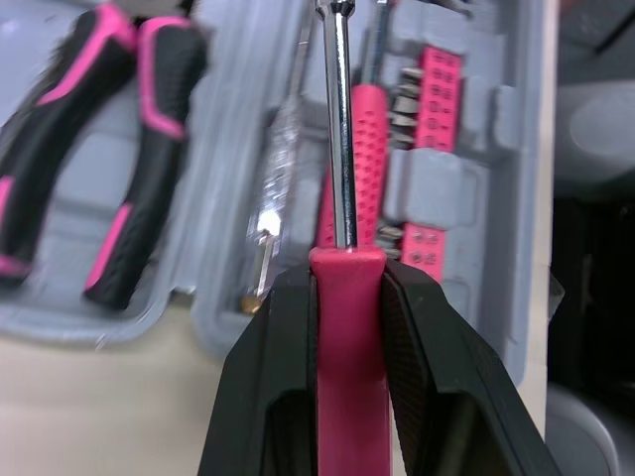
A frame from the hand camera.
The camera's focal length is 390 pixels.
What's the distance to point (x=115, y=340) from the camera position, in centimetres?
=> 12.9 centimetres
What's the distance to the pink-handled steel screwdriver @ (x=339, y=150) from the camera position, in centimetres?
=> 9.7 centimetres
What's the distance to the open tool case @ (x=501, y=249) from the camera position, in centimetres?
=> 15.2 centimetres
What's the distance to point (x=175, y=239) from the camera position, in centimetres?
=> 13.1 centimetres
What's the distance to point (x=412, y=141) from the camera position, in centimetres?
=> 15.3 centimetres
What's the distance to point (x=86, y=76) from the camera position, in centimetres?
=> 13.3 centimetres
